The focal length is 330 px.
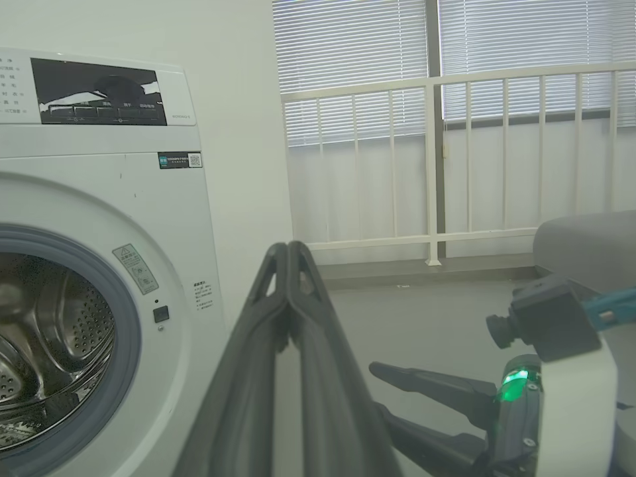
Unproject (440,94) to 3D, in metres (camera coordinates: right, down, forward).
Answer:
(0.629, -0.748, 1.681)

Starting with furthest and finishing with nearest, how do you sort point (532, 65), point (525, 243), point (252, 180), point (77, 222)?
point (525, 243) → point (532, 65) → point (252, 180) → point (77, 222)

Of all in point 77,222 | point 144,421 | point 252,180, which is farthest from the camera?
point 252,180

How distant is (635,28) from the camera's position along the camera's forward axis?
148.1 cm

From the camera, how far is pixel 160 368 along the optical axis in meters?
0.501

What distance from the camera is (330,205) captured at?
6.425 ft

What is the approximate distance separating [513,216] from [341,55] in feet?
4.206

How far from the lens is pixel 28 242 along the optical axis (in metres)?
0.367

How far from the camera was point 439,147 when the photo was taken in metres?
1.764

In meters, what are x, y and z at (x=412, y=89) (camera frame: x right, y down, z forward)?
(0.489, -0.781, 1.689)

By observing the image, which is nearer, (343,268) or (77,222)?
(77,222)

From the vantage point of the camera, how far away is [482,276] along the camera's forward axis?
1812 millimetres

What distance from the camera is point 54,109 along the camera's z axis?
14.39 inches

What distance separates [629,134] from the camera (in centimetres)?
162.2

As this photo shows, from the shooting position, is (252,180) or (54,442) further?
(252,180)

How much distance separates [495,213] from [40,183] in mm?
1979

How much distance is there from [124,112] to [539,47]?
1921 millimetres

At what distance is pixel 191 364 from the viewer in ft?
1.696

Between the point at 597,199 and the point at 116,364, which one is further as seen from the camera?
the point at 597,199

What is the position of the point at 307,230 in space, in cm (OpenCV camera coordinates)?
(-7.0, -5.2, 201.4)

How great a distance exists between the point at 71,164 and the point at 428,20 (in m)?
1.785

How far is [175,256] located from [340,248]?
5.170ft

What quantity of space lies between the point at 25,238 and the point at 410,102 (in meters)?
1.742
